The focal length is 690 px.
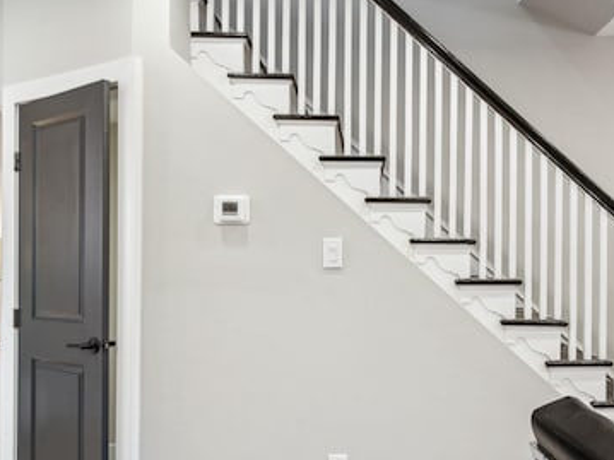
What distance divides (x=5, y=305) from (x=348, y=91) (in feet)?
6.65

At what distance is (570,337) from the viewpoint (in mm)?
3138

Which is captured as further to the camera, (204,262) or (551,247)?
(551,247)

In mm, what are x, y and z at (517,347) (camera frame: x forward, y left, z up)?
(3026, -957, -536)

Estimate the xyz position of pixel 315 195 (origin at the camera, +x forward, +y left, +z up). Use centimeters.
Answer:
(312, -4, 15)

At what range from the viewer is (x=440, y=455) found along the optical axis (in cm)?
297

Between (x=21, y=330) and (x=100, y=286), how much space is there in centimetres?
73

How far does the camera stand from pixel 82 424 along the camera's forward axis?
3.19 metres

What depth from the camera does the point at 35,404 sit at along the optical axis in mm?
3490

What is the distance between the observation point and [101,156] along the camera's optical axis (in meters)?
3.18

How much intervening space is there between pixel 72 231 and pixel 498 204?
2.03 metres

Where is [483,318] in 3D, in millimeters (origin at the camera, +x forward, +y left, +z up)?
(3047, -801, -404)

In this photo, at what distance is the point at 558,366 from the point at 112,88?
2.38 metres

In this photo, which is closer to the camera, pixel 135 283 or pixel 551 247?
pixel 135 283

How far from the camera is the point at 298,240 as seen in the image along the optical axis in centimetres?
312

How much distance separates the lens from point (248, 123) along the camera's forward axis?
3174mm

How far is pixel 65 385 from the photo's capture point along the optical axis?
3308 mm

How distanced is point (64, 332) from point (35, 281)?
1.20 feet

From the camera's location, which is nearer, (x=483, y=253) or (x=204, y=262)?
(x=204, y=262)

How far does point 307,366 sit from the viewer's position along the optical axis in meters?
3.08

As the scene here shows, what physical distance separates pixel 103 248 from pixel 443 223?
1.92 metres
